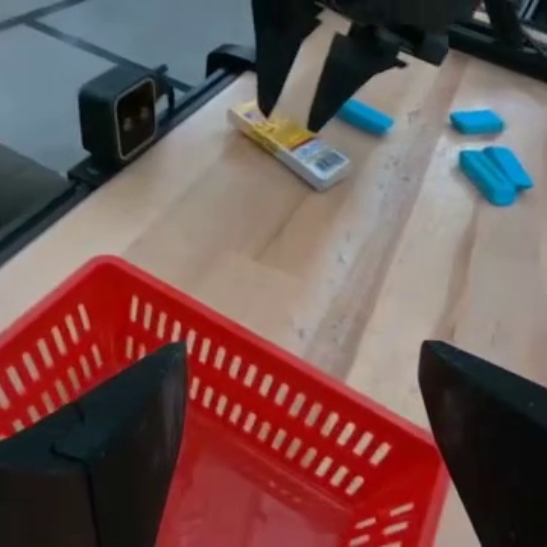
- the red basket at x=309, y=470 distance (gripper tips) (cm): 11.2
- estimated depth of the small blue rectangular block at x=356, y=113 (cm): 41.3
- claw alignment to the small blue rectangular block at x=356, y=113 (cm): right 7.4; up 3.9
